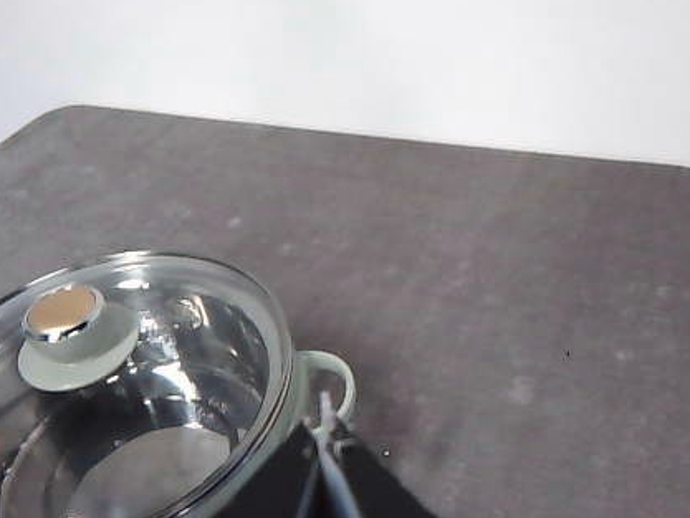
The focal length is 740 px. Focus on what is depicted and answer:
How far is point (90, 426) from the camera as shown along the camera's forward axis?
0.542 m

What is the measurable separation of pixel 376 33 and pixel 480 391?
43.5 centimetres

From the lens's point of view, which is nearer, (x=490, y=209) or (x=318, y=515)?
(x=318, y=515)

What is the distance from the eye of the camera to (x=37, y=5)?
3.303 ft

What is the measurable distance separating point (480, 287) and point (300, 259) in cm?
17.8

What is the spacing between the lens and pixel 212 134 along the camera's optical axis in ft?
3.134

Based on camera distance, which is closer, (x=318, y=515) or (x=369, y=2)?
(x=318, y=515)

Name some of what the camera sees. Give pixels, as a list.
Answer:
- lid (95, 396)

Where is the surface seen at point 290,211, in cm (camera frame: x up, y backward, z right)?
(5.1, -79.6, -5.8)

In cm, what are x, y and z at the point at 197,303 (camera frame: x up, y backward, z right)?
(-3.1, -51.5, -10.3)

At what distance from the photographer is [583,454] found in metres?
0.516

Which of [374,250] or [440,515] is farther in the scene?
[374,250]

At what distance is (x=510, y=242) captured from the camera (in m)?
0.703

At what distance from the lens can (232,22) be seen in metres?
0.894

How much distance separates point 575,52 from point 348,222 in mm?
275

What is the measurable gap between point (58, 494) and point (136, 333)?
16.9 cm

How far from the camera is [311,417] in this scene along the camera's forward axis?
1.458 ft

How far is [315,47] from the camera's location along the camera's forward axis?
868mm
